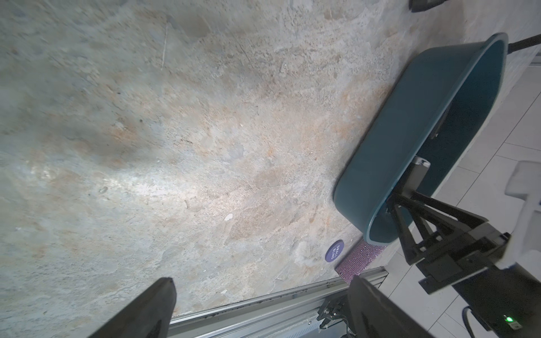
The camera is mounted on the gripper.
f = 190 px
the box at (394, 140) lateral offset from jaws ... right by 15 cm
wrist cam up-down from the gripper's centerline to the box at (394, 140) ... up by 3 cm
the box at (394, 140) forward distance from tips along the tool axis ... 14 cm
